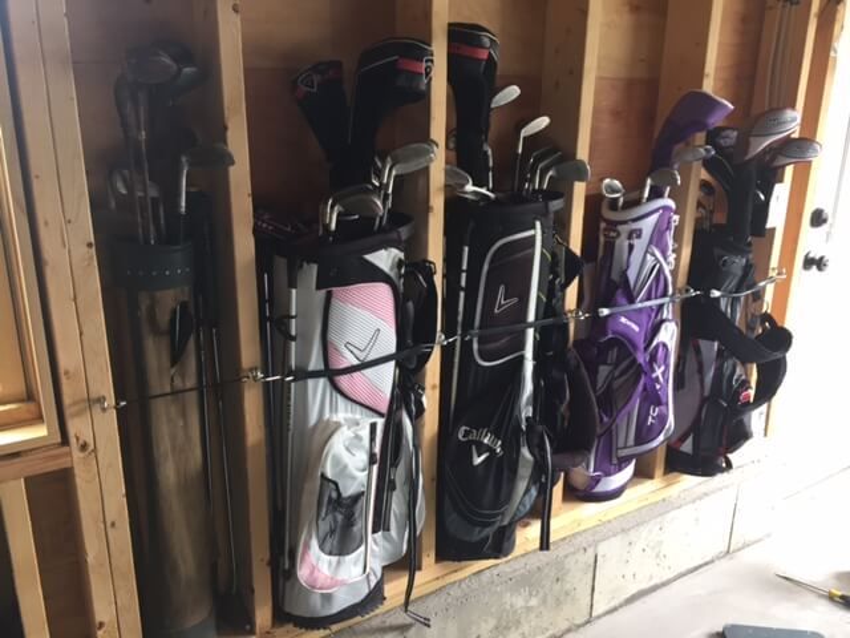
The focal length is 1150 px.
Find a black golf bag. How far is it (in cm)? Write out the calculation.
Pixel: (344, 412)
Endpoints: (336, 620), (352, 221)
Size in pixels = sqrt((352 - 336)^2 + (620 - 221)^2) = 399 px
True size ≈ 86.6 cm
Depth = focal length * true size / size in pixels = 1150 * 86.6 / 399 = 249.6 cm
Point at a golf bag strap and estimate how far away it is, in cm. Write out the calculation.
Pixel: (412, 491)
Endpoints: (412, 376), (420, 624)
Size in pixels = sqrt((420 - 412)^2 + (624 - 376)^2) = 248 px
True size ≈ 56.2 cm
Depth = focal length * true size / size in pixels = 1150 * 56.2 / 248 = 260.6 cm
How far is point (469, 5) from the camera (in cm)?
270.1
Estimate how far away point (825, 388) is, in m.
3.879
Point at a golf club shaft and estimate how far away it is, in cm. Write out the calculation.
Pixel: (223, 445)
Endpoints: (213, 326), (234, 592)
Size in pixels = sqrt((234 - 213)^2 + (592 - 326)^2) = 267 px
True size ≈ 58.0 cm
Depth = focal length * true size / size in pixels = 1150 * 58.0 / 267 = 249.8 cm
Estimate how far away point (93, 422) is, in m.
2.314
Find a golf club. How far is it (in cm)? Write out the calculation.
Pixel: (141, 83)
Endpoints: (148, 47), (152, 242)
Size in pixels = sqrt((152 - 148)^2 + (242 - 47)^2) = 195 px
True size ≈ 37.0 cm
Depth = focal length * true size / size in pixels = 1150 * 37.0 / 195 = 218.2 cm
